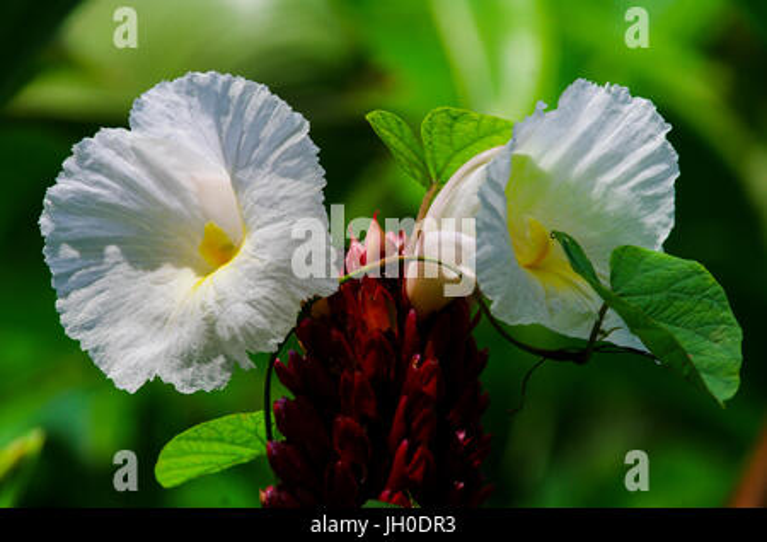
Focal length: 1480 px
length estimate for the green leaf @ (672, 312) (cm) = 6.4
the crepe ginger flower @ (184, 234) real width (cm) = 8.7
